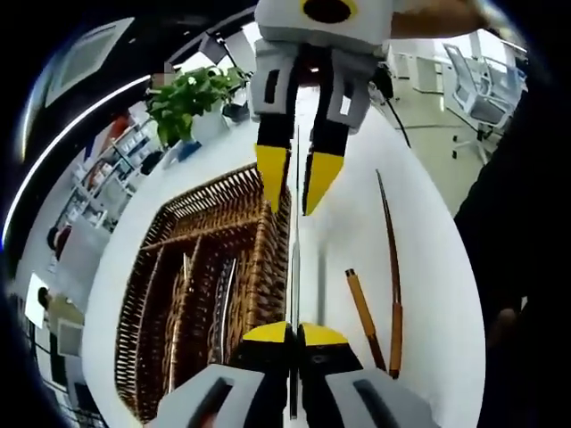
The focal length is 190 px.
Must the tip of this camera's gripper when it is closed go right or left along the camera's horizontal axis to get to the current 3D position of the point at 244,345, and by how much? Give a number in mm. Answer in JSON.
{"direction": "left", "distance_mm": 21}

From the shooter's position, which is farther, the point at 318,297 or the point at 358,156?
the point at 358,156

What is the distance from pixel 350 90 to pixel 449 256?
162 mm

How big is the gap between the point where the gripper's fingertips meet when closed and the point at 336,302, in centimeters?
4.6

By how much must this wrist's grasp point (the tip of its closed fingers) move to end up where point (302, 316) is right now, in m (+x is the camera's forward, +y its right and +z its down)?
(0.028, 0.008, 0.024)

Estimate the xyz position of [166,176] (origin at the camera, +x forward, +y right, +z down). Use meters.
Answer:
(0.609, -0.527, -0.224)

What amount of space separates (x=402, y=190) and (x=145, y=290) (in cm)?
40.0

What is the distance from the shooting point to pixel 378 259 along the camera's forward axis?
158 mm

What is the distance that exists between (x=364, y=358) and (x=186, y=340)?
16.0cm

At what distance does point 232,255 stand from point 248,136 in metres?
0.377

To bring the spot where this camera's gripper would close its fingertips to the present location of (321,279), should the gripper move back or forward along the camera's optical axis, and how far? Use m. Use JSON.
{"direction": "forward", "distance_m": 0.043}

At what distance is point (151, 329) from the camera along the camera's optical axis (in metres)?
0.162

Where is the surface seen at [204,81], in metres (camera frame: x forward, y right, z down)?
(0.382, -0.275, -0.451)

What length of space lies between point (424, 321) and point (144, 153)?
16.858ft

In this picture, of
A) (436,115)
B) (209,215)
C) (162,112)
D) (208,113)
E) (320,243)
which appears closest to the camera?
(320,243)

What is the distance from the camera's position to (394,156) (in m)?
0.226

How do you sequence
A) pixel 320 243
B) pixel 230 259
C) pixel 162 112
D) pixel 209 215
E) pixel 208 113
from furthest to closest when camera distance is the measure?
pixel 208 113 > pixel 162 112 > pixel 209 215 > pixel 230 259 > pixel 320 243

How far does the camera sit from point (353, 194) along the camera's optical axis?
0.692ft

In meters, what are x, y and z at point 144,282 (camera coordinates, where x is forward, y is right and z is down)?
(0.229, -0.250, 0.084)

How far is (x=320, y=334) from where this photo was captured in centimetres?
8.5

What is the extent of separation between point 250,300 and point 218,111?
2.242 feet

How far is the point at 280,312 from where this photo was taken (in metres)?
0.153

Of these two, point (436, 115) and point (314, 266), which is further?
point (436, 115)

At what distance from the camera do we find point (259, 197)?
26.1cm

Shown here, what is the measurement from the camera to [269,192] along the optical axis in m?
0.132

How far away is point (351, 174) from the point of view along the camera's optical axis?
23.2cm

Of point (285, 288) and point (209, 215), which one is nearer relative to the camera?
point (285, 288)
